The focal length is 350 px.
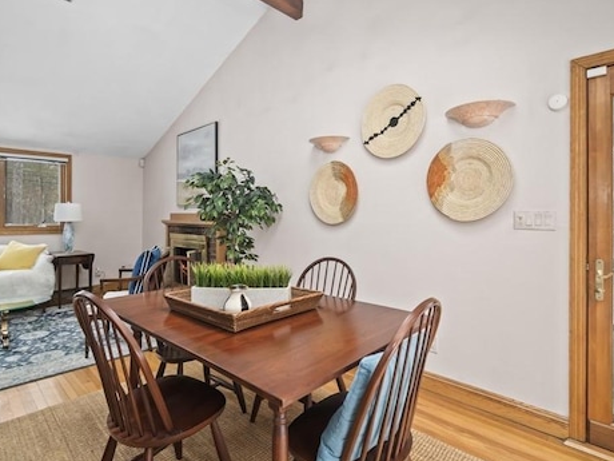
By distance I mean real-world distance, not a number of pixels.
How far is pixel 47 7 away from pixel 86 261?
307cm

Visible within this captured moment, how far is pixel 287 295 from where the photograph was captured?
1.68m

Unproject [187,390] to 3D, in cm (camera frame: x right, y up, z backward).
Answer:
(-52, -69, -157)

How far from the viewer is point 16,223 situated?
4.88 m

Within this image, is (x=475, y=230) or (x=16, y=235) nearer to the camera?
(x=475, y=230)

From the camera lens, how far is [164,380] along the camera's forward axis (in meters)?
1.67

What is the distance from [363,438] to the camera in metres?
1.09

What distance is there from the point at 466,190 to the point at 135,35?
3.51 metres

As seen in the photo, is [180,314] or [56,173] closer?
[180,314]

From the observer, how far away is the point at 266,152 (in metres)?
3.59

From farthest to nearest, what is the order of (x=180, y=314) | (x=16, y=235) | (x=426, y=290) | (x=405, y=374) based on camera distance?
1. (x=16, y=235)
2. (x=426, y=290)
3. (x=180, y=314)
4. (x=405, y=374)

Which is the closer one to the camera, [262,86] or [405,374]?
[405,374]

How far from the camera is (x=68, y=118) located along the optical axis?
445 centimetres

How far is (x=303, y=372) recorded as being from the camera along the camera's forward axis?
3.55ft

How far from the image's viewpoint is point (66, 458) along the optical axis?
181cm

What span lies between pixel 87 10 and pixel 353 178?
2.89m

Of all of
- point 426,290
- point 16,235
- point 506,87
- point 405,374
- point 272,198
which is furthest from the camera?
point 16,235

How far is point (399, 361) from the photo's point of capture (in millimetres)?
1078

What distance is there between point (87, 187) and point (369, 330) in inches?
212

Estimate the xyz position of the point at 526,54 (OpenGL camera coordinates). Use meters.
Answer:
(1.27, 1.02, -1.99)

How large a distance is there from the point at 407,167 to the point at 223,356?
186 centimetres

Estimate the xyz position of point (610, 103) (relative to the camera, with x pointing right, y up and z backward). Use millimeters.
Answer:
(1569, 656, -1784)

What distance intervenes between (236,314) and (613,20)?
2.32 metres
